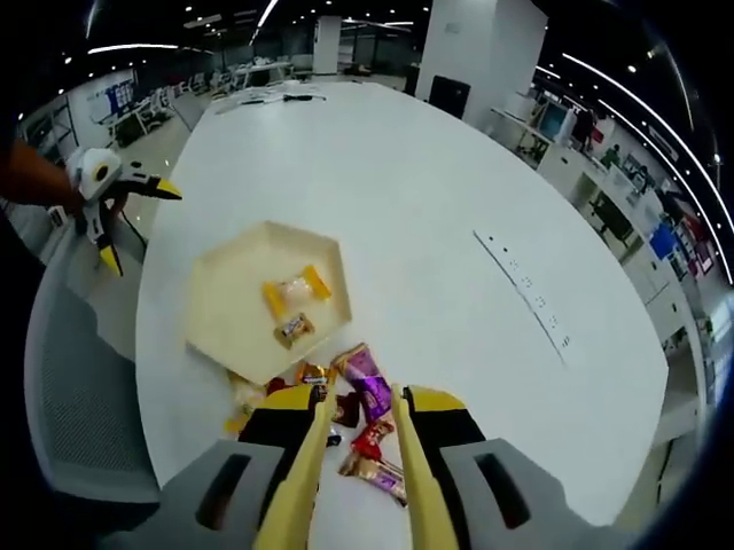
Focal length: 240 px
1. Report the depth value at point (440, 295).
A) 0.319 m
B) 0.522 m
A)
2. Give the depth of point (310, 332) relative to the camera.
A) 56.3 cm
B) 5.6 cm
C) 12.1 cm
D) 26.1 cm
D)
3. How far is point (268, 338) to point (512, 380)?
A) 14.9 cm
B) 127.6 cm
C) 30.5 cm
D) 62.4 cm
C)
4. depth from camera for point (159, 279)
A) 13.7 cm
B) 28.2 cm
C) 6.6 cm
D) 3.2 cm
B)
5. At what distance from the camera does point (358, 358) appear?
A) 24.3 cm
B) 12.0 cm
A)
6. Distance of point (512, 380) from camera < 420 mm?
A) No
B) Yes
B)
